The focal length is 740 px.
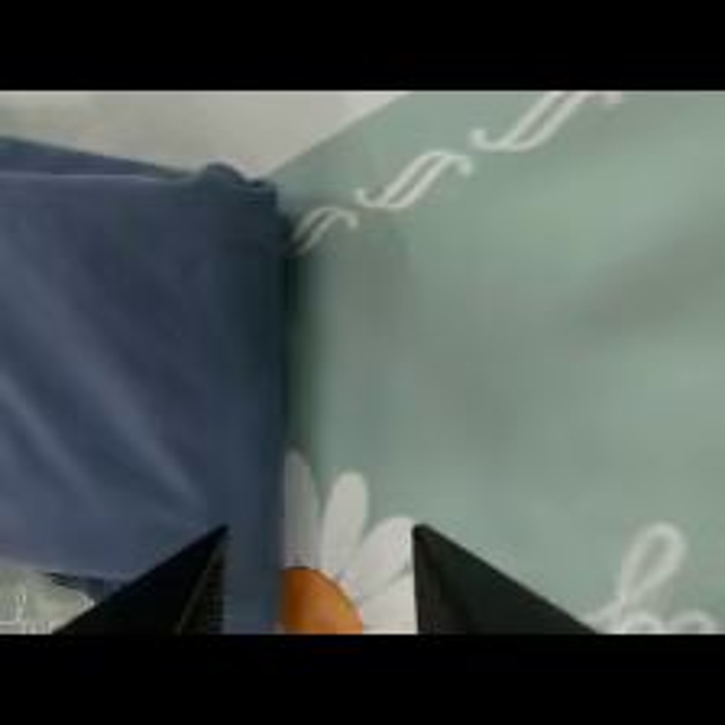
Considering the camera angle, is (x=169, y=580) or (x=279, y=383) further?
(x=279, y=383)

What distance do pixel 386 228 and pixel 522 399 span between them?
55 millimetres

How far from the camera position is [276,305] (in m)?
0.22

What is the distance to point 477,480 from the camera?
196 mm

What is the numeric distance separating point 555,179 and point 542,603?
3.52 inches

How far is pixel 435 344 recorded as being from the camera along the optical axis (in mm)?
191

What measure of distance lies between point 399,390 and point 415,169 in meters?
0.06

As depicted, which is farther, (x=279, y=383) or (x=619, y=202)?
(x=279, y=383)

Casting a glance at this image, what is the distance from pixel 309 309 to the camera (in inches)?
8.43

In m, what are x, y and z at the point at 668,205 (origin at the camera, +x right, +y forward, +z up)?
(0.070, 0.148, 0.039)

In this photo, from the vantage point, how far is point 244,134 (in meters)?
0.21

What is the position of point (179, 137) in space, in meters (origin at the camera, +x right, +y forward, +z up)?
(-0.042, 0.229, 0.082)

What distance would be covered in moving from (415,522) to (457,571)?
0.05 meters

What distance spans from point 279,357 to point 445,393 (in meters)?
0.05

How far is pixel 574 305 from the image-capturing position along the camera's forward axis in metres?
0.17

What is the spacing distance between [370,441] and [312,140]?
0.278ft

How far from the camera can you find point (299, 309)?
0.711ft

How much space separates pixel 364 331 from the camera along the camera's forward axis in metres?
0.20

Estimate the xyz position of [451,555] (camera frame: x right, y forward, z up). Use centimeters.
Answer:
(3.2, 17.4, -3.6)

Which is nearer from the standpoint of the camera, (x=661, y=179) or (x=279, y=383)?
(x=661, y=179)

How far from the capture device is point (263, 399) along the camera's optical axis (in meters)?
0.22
